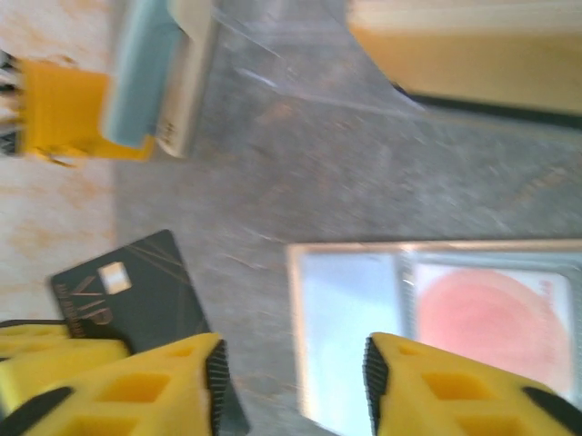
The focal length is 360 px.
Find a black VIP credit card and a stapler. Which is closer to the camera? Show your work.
Black VIP credit card: pixel (132, 295), depth ≈ 13.6 cm
Stapler: pixel (166, 40), depth ≈ 26.8 cm
Depths: 13.6 < 26.8
Closer: black VIP credit card
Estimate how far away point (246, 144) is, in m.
0.255
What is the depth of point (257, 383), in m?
0.259
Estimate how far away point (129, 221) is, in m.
0.463
